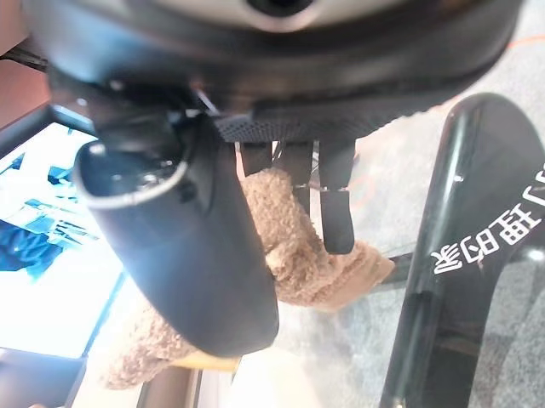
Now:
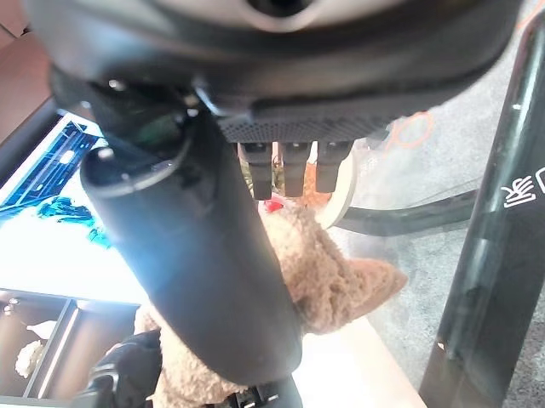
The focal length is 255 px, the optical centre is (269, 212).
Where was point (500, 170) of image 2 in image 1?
[430, 236]
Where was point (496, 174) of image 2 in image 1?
[427, 240]
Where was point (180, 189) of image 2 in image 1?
moved
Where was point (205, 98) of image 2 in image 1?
on the gripper
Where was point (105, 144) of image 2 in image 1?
on the gripper
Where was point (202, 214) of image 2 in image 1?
moved
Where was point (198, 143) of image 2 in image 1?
on the gripper
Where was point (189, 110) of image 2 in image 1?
on the gripper
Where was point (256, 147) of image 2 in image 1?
on the gripper
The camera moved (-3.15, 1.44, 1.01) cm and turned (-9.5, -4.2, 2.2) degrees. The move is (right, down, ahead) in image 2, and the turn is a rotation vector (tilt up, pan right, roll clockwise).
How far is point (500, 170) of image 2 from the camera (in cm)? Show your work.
Match in image 1: (430, 236)
Lens distortion: small
Corrected for the turn = (430, 236) rotated by (9.5, 4.2, -2.2) degrees = (458, 187)
Shift in x = 458 - 500 = -42 px
Pixels from centre = 458 - 269 = 189 px
Depth = (focal length × move right - pixels from centre × move ahead) / shift = (255 × (-3.15) - 189 × 1.01) / (-42) = (-803.25 - 190.89) / (-42) = -994.14 / (-42) = 23.7 cm
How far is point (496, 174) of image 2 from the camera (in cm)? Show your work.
Match in image 1: (427, 240)
Lens distortion: small
Corrected for the turn = (427, 240) rotated by (9.5, 4.2, -2.2) degrees = (454, 191)
Shift in x = 454 - 496 = -42 px
Pixels from centre = 454 - 269 = 185 px
Depth = (focal length × move right - pixels from centre × move ahead) / shift = (255 × (-3.15) - 185 × 1.01) / (-42) = (-803.25 - 186.85) / (-42) = -990.1 / (-42) = 23.6 cm
